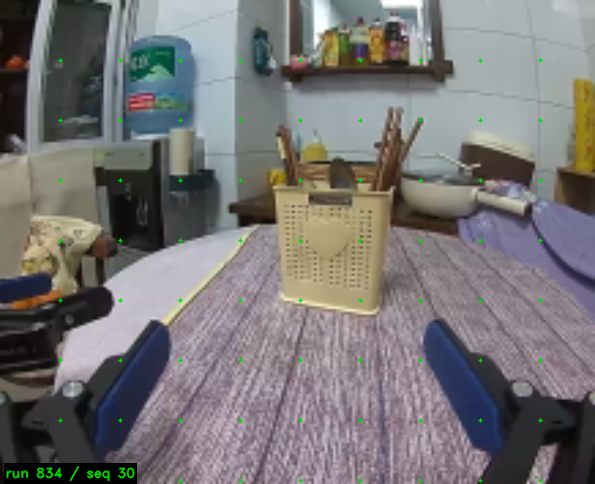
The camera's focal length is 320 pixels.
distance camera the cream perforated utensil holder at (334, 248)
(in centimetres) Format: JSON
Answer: {"value_cm": 37.8}
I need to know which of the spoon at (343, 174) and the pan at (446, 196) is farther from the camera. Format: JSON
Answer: {"value": "pan"}
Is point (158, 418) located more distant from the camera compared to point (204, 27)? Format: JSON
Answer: {"value": false}
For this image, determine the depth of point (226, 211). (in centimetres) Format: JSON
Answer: {"value_cm": 124.6}
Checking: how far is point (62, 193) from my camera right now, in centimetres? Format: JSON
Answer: {"value_cm": 95.3}
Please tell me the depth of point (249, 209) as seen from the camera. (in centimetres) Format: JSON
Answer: {"value_cm": 112.3}
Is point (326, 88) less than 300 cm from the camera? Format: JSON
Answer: {"value": true}
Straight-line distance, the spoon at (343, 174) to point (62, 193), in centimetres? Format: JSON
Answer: {"value_cm": 110.5}
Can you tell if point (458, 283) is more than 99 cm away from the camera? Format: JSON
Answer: {"value": false}
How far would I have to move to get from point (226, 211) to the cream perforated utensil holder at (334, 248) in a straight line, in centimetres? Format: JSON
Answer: {"value_cm": 93.7}
